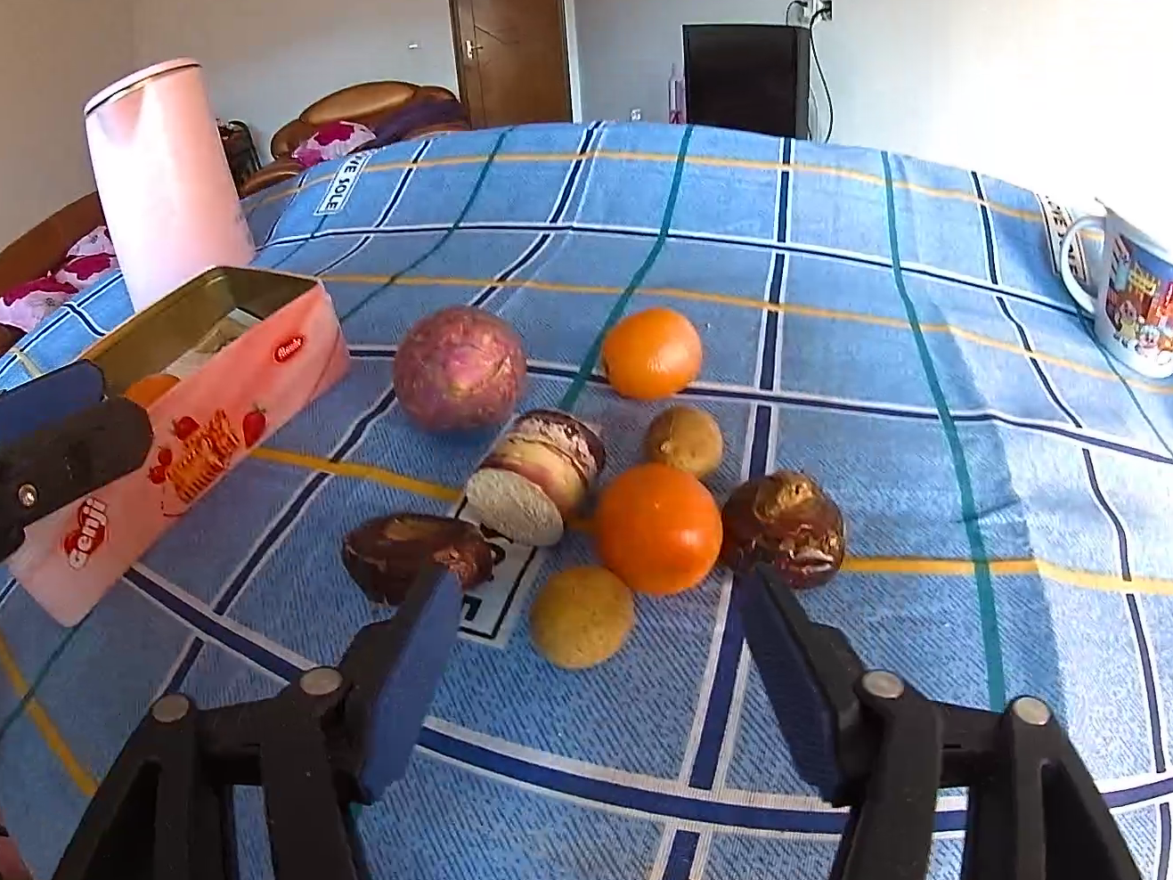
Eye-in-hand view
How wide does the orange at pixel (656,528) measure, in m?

around 0.037 metres

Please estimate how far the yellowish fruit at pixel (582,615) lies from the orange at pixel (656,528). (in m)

around 0.029 metres

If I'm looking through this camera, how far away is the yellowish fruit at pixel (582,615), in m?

around 0.127 metres

